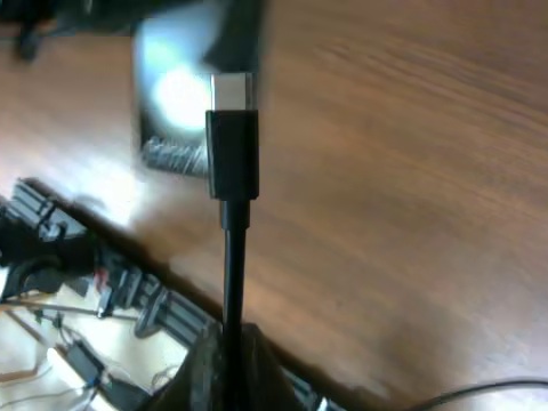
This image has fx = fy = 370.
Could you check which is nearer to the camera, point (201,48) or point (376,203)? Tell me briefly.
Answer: It looks like point (201,48) is nearer.
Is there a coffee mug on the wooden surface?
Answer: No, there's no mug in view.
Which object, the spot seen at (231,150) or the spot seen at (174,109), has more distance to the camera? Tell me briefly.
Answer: The spot seen at (174,109) sits farther back.
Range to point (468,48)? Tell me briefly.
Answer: 0.361 metres or so.
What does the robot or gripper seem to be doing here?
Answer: It seems to be holding up a black cable by its connector end, perhaps to plug it into something.
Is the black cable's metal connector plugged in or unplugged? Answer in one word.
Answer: Unplugged
